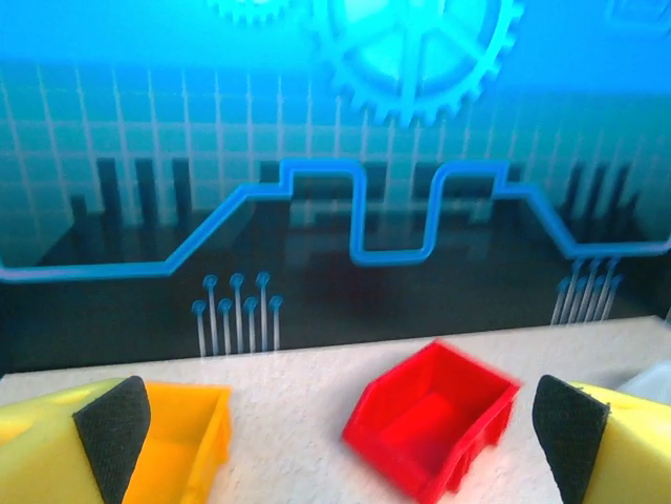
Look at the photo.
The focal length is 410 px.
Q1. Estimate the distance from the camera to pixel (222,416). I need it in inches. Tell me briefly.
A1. Estimated at 16.4 in.

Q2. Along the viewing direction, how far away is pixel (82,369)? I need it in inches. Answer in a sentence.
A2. That's 22.6 in.

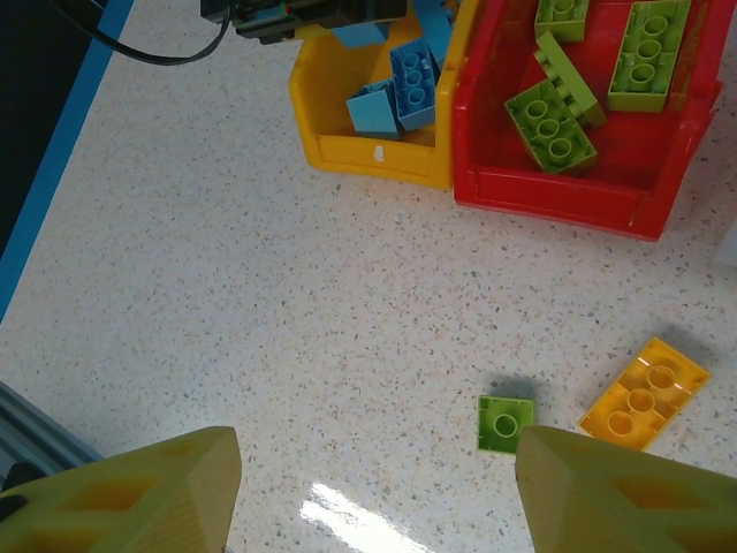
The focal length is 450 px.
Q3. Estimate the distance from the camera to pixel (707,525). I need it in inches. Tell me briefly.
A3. Estimated at 2.2 in.

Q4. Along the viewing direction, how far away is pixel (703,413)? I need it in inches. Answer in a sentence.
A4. That's 9.5 in.

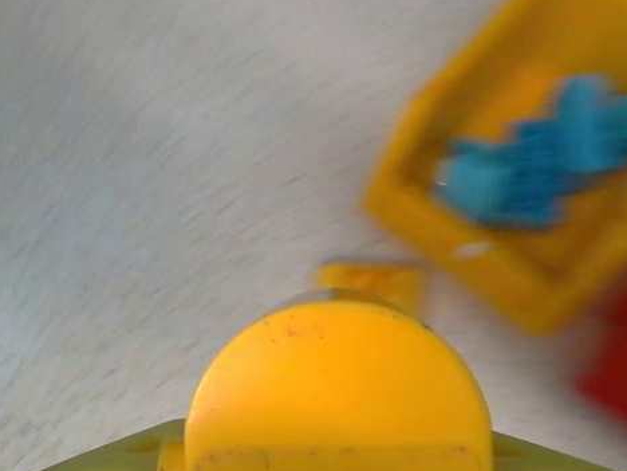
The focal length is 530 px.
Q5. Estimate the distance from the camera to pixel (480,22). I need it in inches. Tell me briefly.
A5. Estimated at 14.5 in.

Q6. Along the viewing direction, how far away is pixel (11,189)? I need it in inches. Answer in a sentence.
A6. That's 13.6 in.

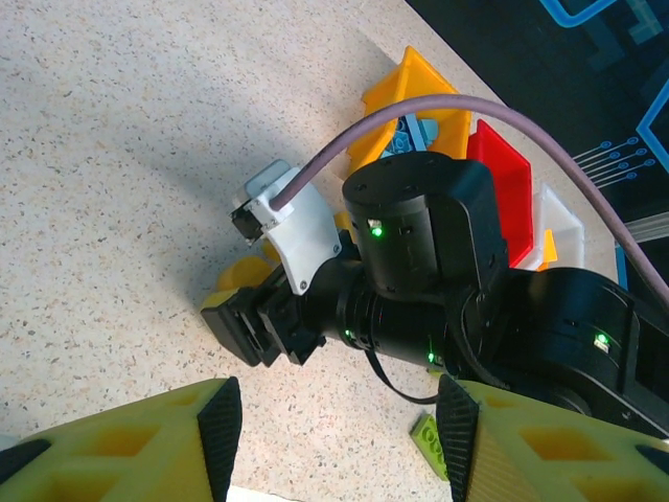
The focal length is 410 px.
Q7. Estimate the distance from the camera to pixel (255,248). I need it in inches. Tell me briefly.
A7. Estimated at 14.8 in.

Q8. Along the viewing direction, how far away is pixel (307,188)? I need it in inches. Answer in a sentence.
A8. That's 10.3 in.

